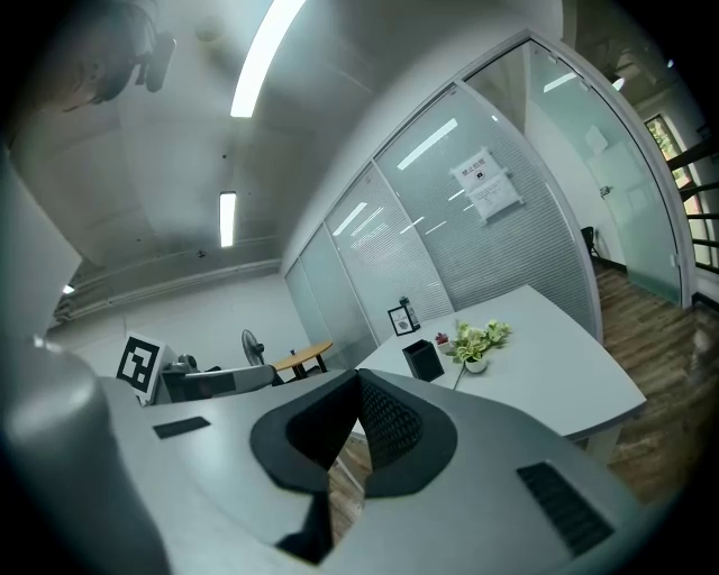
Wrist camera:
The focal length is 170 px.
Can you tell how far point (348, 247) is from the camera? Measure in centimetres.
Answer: roughly 213.8 centimetres
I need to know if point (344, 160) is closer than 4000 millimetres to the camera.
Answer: yes
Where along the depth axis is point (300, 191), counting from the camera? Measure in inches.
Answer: roughly 102.8 inches
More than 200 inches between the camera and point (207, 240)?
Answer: no
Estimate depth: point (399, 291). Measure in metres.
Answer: roughly 1.739 metres
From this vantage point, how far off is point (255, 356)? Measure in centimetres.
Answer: roughly 253.6 centimetres
